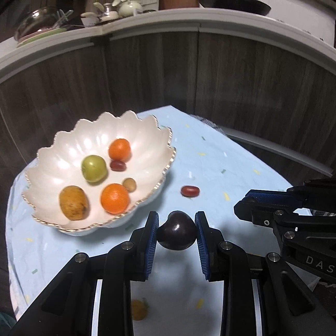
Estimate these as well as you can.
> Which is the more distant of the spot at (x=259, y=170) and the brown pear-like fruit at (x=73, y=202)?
spot at (x=259, y=170)
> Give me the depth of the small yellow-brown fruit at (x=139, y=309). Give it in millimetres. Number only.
118
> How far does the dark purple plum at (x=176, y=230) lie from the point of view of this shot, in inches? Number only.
3.9
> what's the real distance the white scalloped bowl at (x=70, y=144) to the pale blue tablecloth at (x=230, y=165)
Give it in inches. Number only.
13.6
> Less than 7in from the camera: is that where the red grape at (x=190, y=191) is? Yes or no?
No.
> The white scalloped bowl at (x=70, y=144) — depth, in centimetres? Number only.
30.7
